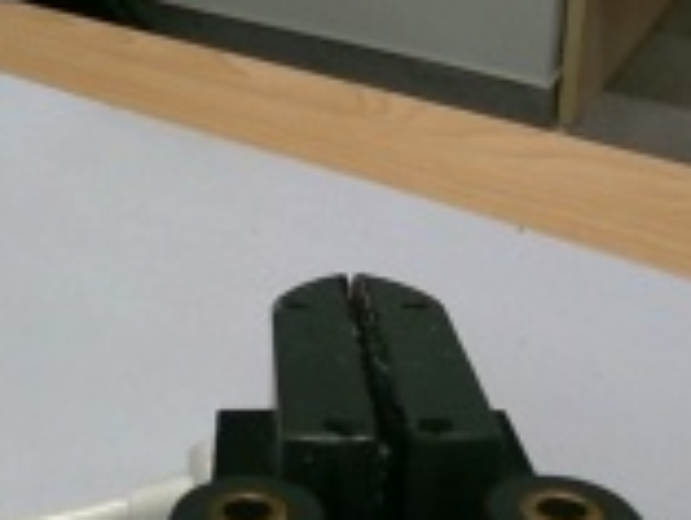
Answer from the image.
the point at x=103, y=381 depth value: 30.1 cm
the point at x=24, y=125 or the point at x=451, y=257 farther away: The point at x=24, y=125
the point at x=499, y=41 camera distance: 146.0 cm
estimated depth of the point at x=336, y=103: 46.8 cm
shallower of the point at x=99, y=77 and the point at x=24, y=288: The point at x=24, y=288
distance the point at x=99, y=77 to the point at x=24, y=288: 19.8 cm
